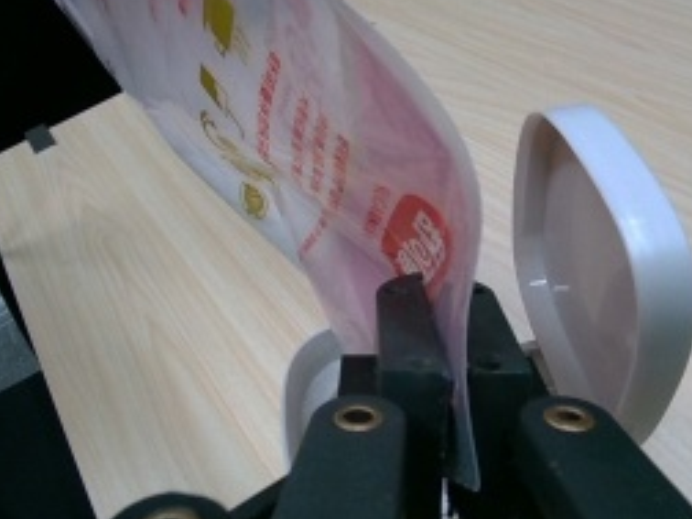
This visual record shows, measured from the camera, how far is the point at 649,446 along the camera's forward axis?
0.251 metres

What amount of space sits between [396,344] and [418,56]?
1.576 ft

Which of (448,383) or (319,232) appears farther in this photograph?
(319,232)

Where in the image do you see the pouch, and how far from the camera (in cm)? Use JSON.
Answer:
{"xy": [330, 135], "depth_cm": 12.9}

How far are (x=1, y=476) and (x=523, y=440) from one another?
438 millimetres

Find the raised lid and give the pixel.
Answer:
(605, 270)

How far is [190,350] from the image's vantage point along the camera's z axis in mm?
351

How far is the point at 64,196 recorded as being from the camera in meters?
0.496

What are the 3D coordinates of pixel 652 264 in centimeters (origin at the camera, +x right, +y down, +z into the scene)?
(5.6, 0.1, 10.5)

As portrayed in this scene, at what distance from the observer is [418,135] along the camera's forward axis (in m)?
0.100

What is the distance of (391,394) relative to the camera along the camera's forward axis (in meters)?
0.078

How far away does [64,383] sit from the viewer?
0.356 meters

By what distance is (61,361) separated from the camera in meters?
0.370

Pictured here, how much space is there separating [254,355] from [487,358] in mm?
268

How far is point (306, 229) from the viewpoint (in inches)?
6.49

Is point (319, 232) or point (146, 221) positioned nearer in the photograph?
point (319, 232)

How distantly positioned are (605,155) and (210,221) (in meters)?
0.344

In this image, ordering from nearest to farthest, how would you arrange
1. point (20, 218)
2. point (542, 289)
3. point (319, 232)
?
1. point (319, 232)
2. point (542, 289)
3. point (20, 218)

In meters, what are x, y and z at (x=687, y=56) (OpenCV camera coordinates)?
(0.258, -0.153, 0.440)
